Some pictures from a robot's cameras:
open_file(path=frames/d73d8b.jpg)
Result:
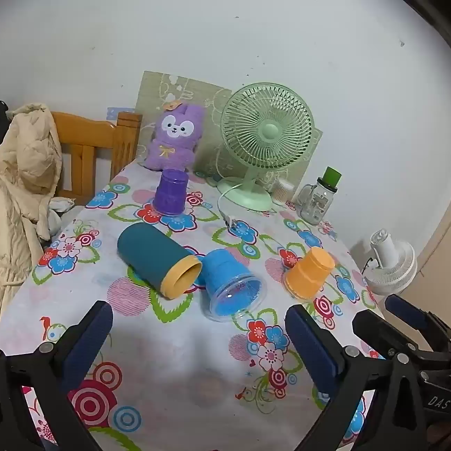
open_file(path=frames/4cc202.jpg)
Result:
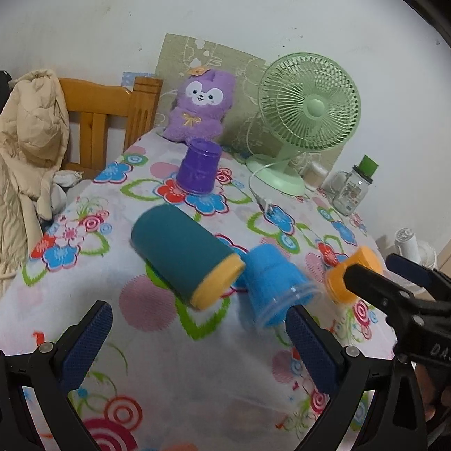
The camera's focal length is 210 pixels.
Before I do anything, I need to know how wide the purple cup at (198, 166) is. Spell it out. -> Fifty-seven millimetres.
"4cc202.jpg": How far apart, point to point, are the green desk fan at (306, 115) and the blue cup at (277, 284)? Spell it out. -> Three hundred twenty-three millimetres.
